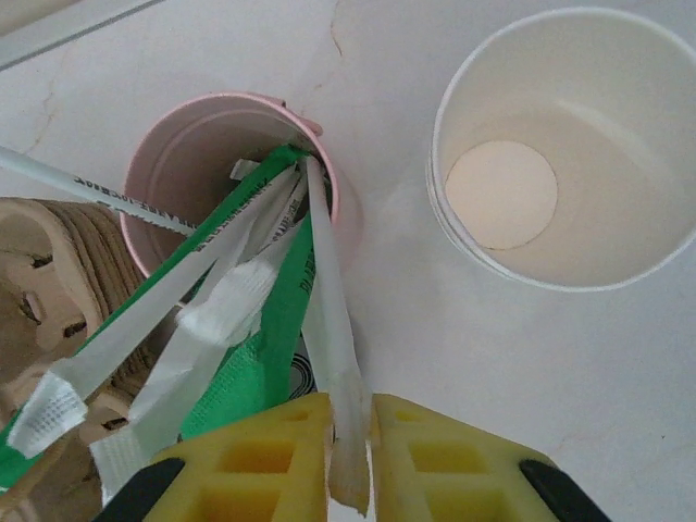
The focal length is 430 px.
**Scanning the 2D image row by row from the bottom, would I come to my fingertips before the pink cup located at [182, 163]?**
Yes.

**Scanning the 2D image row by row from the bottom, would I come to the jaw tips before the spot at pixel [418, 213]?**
Yes.

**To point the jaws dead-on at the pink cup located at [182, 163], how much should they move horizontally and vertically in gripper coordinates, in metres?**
Move the gripper 0.084 m to the left and 0.021 m up.

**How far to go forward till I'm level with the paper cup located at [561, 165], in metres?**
0.149 m or so.

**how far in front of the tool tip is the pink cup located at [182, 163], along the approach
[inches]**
Around 5.5 in to go.

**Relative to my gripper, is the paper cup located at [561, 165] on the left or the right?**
right

